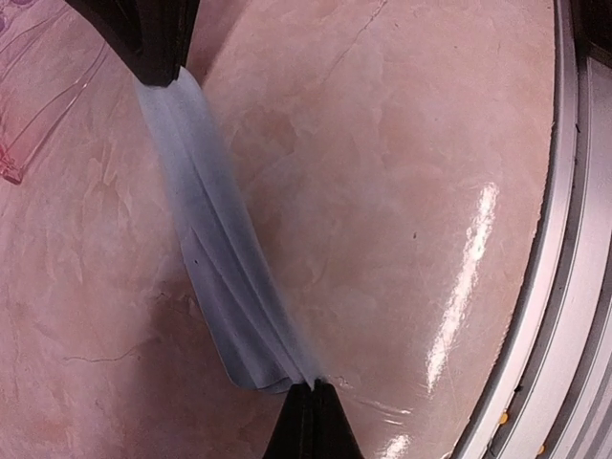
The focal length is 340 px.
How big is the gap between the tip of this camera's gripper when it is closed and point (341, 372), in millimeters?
36

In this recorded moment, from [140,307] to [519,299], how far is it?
0.171 meters

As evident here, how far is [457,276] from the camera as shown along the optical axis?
0.125 m

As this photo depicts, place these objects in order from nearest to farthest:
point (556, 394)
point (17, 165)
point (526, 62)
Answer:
point (556, 394) → point (526, 62) → point (17, 165)

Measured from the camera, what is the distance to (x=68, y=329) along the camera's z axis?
0.153 metres

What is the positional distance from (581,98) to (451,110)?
7.8 cm

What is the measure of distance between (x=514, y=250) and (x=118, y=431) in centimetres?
21.5

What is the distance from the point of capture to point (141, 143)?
159 millimetres

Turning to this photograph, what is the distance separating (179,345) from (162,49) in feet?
0.401

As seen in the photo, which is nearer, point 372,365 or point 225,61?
point 372,365

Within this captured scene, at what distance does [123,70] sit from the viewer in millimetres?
172

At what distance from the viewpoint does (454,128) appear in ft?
0.438

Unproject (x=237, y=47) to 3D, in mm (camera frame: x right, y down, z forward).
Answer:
(-37, -96, 158)

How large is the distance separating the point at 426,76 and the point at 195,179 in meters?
0.114

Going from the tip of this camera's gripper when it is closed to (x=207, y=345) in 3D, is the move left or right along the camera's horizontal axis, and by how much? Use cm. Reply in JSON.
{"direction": "left", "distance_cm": 4.5}

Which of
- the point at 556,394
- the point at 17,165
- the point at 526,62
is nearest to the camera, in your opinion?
the point at 556,394

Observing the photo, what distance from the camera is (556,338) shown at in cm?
11.3

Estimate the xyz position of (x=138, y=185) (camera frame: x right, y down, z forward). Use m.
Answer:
(-0.085, -0.022, 0.156)

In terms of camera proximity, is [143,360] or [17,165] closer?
[143,360]

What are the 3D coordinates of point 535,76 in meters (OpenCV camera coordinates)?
(0.114, -0.077, 0.130)

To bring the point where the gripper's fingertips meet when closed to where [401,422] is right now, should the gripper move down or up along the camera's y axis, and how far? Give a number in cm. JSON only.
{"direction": "down", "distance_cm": 2.8}

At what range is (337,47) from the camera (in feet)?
0.486

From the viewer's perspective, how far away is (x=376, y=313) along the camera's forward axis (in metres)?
0.129

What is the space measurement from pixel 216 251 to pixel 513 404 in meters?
0.144

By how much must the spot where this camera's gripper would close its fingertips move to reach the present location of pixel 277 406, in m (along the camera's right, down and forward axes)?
(-0.014, 0.024, 0.036)

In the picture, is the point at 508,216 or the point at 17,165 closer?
the point at 508,216

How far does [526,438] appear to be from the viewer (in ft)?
0.353
